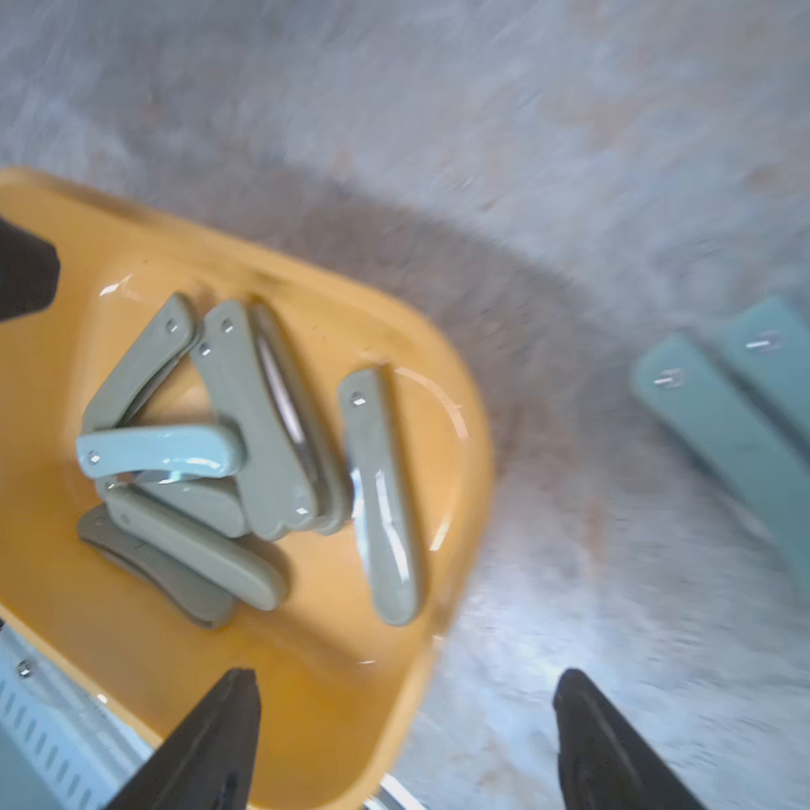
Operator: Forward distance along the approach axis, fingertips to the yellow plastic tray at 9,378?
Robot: The yellow plastic tray at 9,378: 5.8 inches.
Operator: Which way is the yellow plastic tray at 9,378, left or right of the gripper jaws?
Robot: The answer is left.
